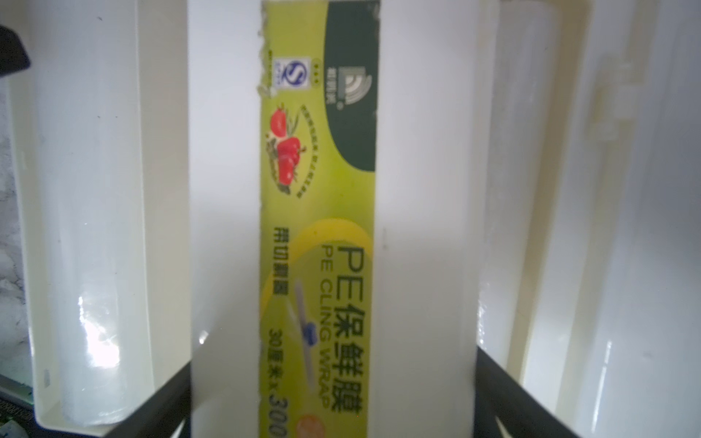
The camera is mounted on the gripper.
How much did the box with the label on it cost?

I can't tell its cost, as no price can be seen in the photo.

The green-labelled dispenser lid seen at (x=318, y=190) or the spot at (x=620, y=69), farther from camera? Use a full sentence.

Seen from the camera, of the green-labelled dispenser lid seen at (x=318, y=190) and the spot at (x=620, y=69) the further one is the spot at (x=620, y=69).

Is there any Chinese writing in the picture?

Yes, there is.

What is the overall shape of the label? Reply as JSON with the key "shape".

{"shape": "rectangle"}

